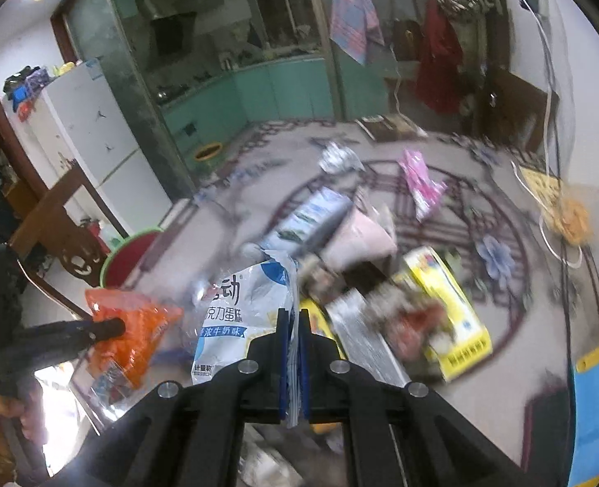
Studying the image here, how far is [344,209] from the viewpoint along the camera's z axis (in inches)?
14.82

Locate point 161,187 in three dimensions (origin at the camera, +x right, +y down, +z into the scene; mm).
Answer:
(-1103, -461, 1798)

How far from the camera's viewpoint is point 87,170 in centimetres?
114.8

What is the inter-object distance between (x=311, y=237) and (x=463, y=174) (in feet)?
1.180

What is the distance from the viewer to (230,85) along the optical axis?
2317 millimetres

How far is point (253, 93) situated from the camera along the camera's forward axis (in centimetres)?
247.1

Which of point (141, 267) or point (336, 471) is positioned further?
point (141, 267)

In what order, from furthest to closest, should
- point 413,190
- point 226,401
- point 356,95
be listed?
point 356,95, point 413,190, point 226,401

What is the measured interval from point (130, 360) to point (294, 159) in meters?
0.502

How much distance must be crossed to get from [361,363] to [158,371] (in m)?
0.264

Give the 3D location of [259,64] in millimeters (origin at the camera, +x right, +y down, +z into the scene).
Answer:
(-405, -1894, 2173)

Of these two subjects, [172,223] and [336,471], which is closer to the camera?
[336,471]

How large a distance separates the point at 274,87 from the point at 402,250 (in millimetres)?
2656

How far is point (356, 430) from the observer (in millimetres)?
51

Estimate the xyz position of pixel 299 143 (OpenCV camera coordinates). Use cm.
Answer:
(0.0, -25.2, 60.7)

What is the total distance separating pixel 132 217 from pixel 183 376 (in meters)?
1.722

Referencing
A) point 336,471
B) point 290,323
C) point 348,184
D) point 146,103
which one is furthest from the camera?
point 146,103

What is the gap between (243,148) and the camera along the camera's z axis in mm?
656

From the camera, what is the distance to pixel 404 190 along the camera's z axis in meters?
0.422

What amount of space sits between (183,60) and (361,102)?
2.353 metres

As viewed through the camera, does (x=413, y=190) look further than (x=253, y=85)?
No

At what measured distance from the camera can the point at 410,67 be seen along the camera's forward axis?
77.8 centimetres

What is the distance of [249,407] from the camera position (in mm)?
63
